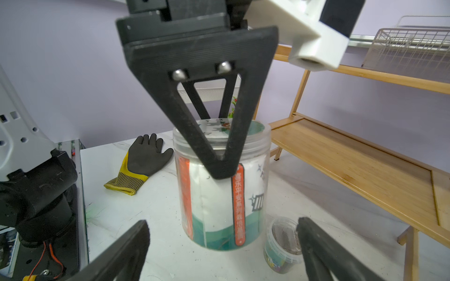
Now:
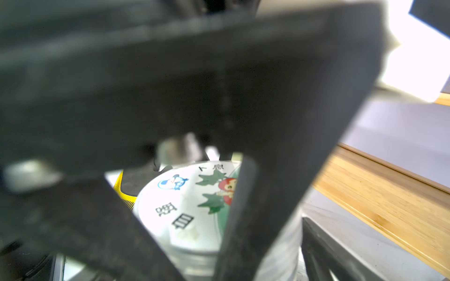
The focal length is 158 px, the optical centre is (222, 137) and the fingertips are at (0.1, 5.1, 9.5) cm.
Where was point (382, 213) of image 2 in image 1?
[350, 174]
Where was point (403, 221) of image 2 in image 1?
[366, 179]
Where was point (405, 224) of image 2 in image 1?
[367, 181]
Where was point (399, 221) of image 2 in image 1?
[362, 179]
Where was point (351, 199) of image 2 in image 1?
[327, 164]
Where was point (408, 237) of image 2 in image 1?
[367, 189]
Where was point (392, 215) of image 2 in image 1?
[358, 175]
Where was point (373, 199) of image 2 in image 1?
[345, 165]
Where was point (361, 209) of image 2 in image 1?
[333, 171]
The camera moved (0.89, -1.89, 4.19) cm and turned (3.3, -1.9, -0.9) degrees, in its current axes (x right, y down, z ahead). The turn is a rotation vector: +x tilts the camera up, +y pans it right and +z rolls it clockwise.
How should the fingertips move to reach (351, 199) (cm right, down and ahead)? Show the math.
Match in image 1: (327, 164)
Lens distortion: small, but non-square pixels can throw off triangulation
Estimated depth ≈ 22.2 cm
Right of the camera ≈ 18.2 cm
Down from the camera ≈ 8.2 cm
From the fingertips = (right, down, depth) - fingertips = (18.2, 8.2, 22.2) - (0.1, 5.1, 9.5) = (18.1, 3.1, 12.7) cm
Between the fingers? no
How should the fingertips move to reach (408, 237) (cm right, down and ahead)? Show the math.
Match in image 1: (367, 189)
Lens distortion: small
Corrected for the turn = (367, 189) rotated by (-3.3, 1.9, 0.9) degrees = (379, 204)
Disparity in y = 204 - 237 = -33 px
Pixels from centre = 204 - 137 = 67 px
Depth = (focal length * move down - pixels from centre * move ahead) / disparity = (158 * (-1.89) - 67 * 4.19) / (-33) = (-298.62 - 280.73) / (-33) = -579.35 / (-33) = 17.6 cm
Right of the camera ≈ 20.8 cm
Down from the camera ≈ 10.5 cm
From the fingertips = (right, down, depth) - fingertips = (20.8, 10.5, 17.6) - (0.1, 5.1, 9.5) = (20.7, 5.4, 8.1) cm
Between the fingers? no
